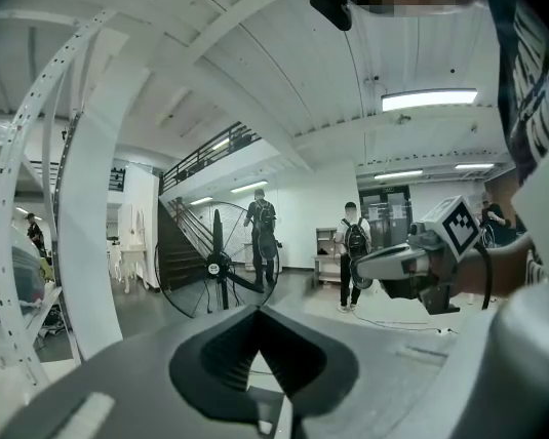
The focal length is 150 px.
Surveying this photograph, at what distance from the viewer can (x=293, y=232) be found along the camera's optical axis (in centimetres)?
366.2

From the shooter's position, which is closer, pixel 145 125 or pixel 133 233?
pixel 133 233

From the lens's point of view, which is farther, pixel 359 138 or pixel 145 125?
pixel 145 125

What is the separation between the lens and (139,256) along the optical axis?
2.06 meters

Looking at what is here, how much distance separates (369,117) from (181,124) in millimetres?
6178

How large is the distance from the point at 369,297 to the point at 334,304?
0.70 m

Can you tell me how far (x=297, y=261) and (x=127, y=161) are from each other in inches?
281.74

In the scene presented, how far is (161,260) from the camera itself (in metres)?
2.26

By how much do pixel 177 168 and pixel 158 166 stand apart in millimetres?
1655

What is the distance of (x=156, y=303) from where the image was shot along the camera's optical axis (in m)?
1.71

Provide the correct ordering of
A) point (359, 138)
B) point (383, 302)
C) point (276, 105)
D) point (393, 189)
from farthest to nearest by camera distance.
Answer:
1. point (393, 189)
2. point (359, 138)
3. point (383, 302)
4. point (276, 105)

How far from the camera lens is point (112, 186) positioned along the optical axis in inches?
147.76

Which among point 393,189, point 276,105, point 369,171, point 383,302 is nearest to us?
point 276,105

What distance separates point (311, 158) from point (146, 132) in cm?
585.6

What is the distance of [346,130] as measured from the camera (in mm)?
2118

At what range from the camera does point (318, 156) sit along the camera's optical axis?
125.45 inches

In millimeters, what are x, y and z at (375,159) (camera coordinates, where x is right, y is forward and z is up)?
(2414, 3333, 1437)

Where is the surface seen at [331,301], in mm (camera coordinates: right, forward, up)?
(1015, 2419, -1382)

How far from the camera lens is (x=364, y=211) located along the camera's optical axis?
5064 mm

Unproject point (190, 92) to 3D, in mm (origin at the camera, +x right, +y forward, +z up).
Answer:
(-2438, 3605, 3968)

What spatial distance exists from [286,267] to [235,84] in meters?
3.58

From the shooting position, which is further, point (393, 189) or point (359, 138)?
point (393, 189)

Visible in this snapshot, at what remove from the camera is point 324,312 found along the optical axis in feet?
6.80
